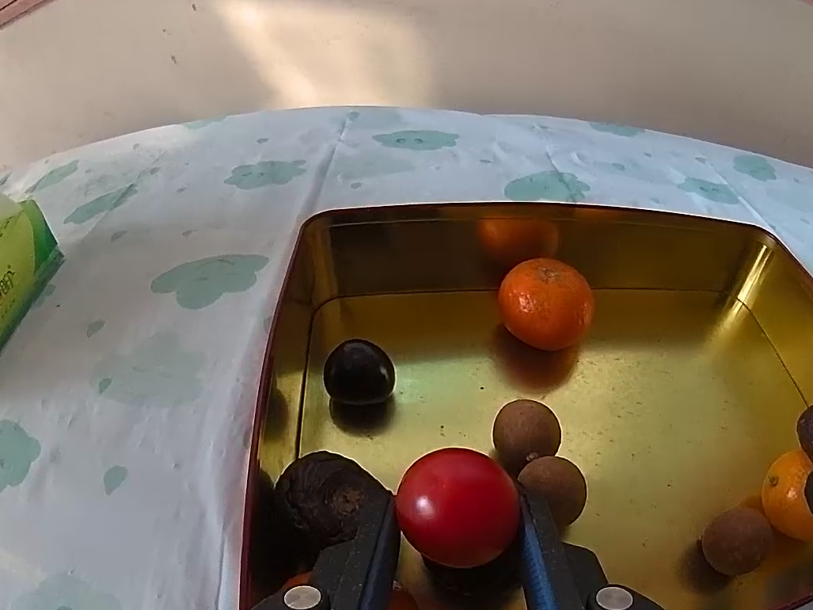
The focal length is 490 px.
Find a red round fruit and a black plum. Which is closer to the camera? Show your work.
Red round fruit: pixel (460, 505), depth ≈ 10.2 cm
Black plum: pixel (359, 370), depth ≈ 17.5 cm
Comparison: 10.2 < 17.5
Answer: red round fruit
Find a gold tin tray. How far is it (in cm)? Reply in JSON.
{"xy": [675, 398], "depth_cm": 19.9}
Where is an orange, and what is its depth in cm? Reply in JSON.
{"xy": [787, 493], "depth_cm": 14.2}
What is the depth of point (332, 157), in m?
0.337
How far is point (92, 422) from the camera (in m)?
0.174
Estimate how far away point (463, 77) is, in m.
0.485
